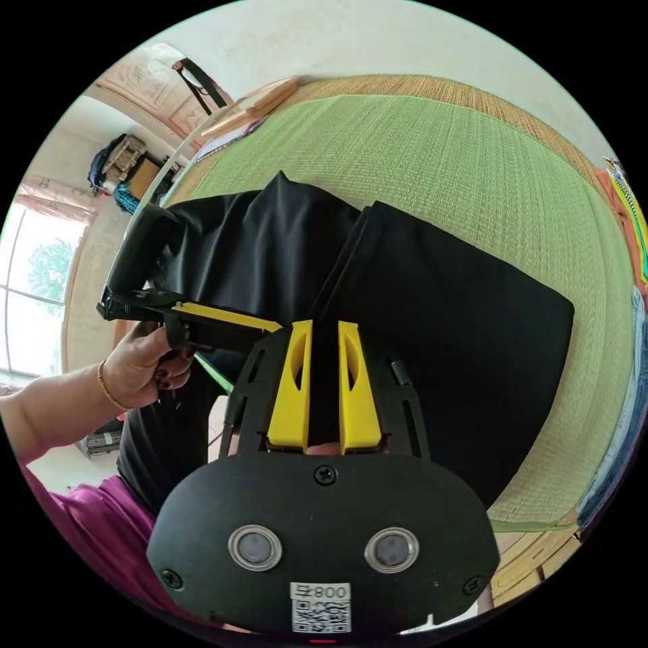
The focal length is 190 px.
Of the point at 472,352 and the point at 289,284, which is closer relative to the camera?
the point at 472,352

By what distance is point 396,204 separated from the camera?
0.262m

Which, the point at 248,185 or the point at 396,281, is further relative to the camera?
the point at 248,185

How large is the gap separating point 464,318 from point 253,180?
0.569 metres

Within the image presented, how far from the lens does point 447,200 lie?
0.763ft

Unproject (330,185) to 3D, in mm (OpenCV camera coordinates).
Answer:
(7, -282, 311)

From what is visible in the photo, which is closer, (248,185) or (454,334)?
(454,334)

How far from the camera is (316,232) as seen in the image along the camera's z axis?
0.271 m

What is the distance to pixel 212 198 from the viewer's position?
398 mm

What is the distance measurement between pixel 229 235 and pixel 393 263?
342 mm

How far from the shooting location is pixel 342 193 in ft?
0.982

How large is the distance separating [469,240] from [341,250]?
195 mm

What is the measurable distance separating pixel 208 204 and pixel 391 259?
1.665ft

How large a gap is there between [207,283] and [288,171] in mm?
322

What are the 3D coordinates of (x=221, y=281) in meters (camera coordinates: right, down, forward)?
(-0.210, -0.097, 0.341)

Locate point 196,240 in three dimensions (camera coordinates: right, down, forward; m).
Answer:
(-0.334, -0.230, 0.390)

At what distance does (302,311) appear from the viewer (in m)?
0.265

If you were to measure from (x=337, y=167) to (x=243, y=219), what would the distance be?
0.749ft

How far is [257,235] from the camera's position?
319 millimetres

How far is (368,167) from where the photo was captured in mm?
288

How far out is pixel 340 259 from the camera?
9.97 inches
